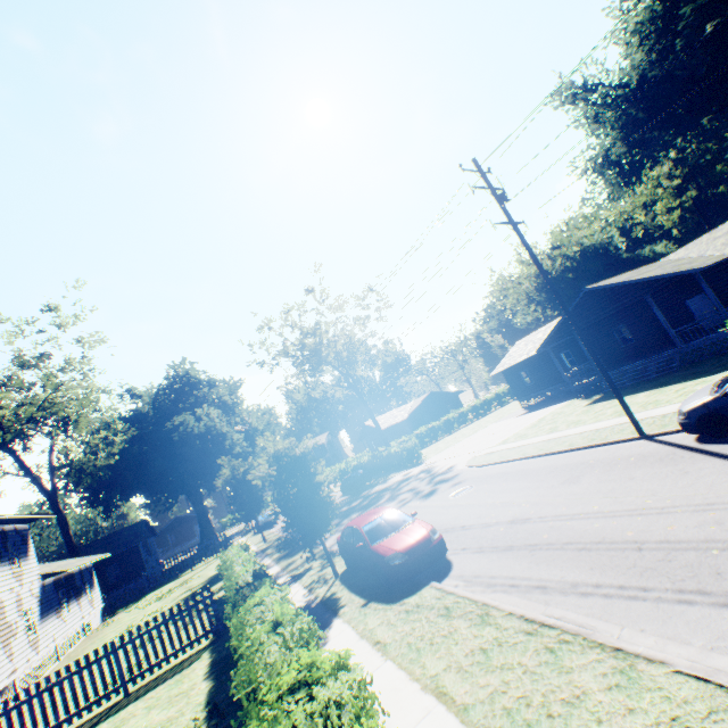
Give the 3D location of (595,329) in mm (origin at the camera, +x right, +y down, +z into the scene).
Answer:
(18681, -2800, 29375)

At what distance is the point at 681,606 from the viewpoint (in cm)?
496

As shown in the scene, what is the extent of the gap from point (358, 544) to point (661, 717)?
7.83 m

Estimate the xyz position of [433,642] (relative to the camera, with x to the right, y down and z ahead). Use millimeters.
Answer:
(1254, 4984, 6523)

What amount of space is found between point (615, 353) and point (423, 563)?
2718 centimetres

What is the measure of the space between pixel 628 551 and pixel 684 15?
1727 inches

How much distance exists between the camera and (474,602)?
715 centimetres

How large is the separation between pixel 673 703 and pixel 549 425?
65.2 ft

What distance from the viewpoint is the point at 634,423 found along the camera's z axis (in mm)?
12320

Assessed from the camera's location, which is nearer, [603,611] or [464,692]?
[464,692]

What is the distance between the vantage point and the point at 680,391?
15734 millimetres

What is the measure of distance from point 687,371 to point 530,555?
17566 mm

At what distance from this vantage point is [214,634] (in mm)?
12523

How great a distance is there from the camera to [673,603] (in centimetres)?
508

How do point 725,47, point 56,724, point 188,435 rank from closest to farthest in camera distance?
point 56,724 < point 725,47 < point 188,435

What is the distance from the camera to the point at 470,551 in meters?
9.84

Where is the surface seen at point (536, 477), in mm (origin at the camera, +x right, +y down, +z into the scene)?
(6362, 4178, 13438)

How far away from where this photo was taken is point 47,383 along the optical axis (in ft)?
109

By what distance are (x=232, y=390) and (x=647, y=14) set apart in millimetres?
71373

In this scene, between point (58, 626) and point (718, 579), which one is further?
point (58, 626)

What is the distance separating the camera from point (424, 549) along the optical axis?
9.55 meters

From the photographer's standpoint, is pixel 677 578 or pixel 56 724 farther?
pixel 56 724

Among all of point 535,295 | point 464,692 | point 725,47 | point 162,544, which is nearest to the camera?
point 464,692
